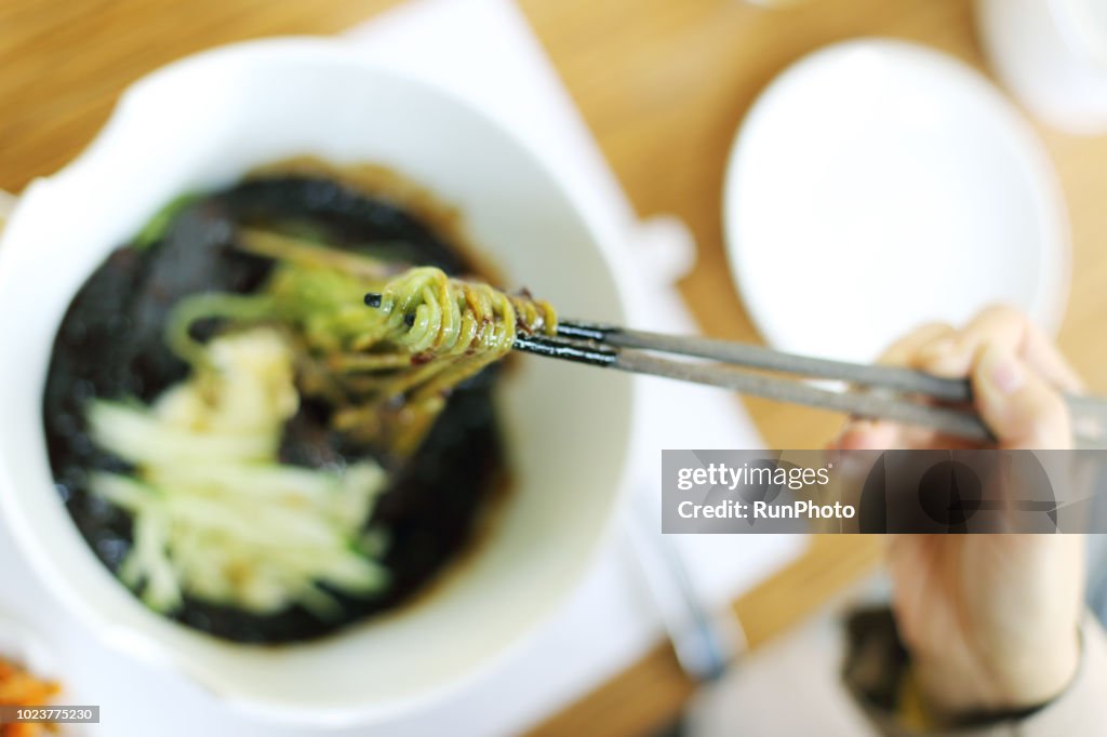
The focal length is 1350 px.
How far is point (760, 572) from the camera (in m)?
0.48
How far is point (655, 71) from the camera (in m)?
0.48
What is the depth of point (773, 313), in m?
0.47
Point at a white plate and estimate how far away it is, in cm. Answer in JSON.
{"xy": [887, 202], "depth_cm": 50.3}
